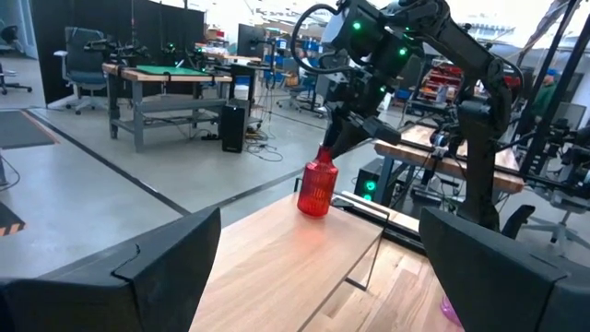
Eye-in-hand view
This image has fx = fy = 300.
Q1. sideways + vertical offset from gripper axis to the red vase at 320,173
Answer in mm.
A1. Right by 29 mm and down by 131 mm

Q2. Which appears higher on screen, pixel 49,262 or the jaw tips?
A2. The jaw tips

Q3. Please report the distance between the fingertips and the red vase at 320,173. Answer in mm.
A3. About 413 mm

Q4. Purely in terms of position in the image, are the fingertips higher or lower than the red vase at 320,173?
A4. Lower

